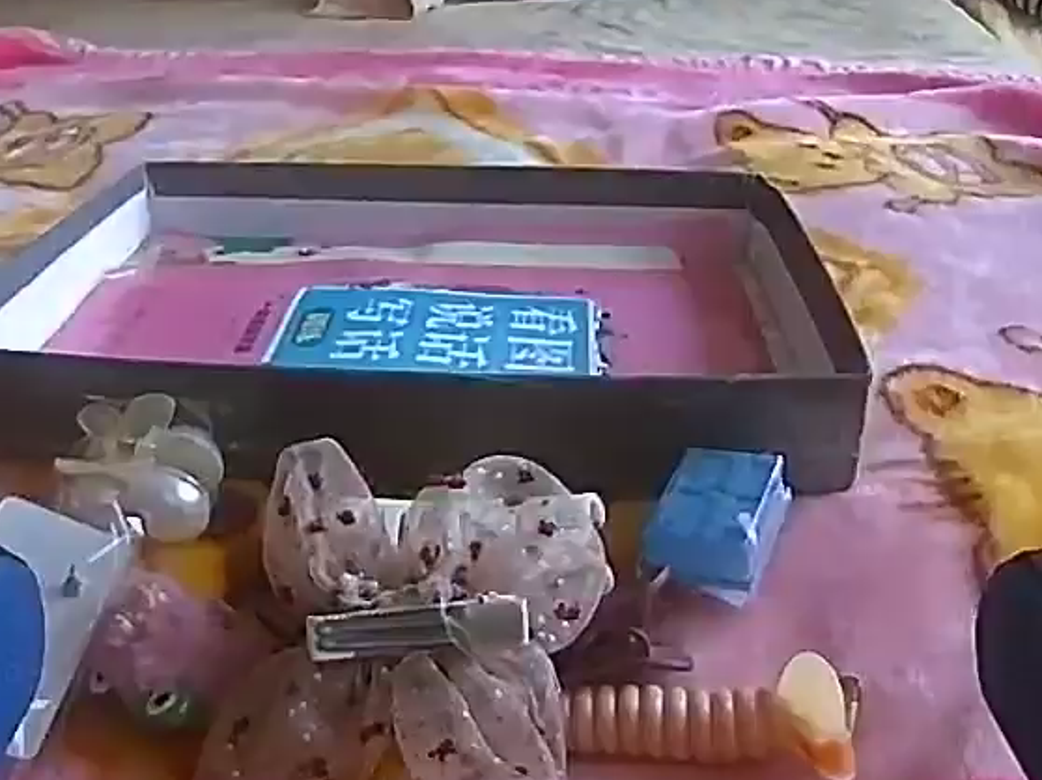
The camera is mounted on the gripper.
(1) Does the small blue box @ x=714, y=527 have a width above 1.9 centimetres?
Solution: yes
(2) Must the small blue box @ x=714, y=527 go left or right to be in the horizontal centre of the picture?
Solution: left
